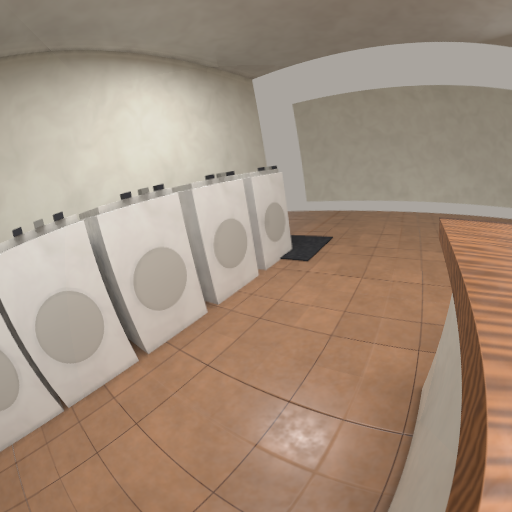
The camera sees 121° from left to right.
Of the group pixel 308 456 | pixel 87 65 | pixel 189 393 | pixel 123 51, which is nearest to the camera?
pixel 308 456

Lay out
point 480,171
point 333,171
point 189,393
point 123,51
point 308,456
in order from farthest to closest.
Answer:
point 333,171 > point 480,171 > point 123,51 > point 189,393 > point 308,456

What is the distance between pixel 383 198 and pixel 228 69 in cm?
498.4

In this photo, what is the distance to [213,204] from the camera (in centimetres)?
204.0

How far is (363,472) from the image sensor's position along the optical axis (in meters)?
0.628

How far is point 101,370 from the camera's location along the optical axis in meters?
1.274

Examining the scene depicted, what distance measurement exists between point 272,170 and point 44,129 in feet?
8.598

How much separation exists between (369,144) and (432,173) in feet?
6.096

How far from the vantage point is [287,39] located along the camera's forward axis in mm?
2460

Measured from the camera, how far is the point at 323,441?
0.825 meters

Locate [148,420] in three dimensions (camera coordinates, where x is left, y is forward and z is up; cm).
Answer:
(58.6, 102.3, -89.7)

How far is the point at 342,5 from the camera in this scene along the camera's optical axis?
1567 mm

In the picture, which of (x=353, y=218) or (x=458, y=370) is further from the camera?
(x=353, y=218)

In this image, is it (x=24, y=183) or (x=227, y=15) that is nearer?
(x=24, y=183)

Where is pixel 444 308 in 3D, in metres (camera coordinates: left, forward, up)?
(-1.453, 1.449, -0.405)

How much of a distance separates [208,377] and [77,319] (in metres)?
0.883

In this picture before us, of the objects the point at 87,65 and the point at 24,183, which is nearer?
the point at 24,183

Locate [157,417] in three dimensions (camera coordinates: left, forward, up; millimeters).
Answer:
(537, 1046, -881)

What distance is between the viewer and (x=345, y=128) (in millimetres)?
5726

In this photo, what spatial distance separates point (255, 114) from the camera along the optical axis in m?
4.145

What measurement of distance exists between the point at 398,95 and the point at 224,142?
4.829 m

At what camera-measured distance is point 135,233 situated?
4.852 ft

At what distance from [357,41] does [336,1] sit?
120.2cm
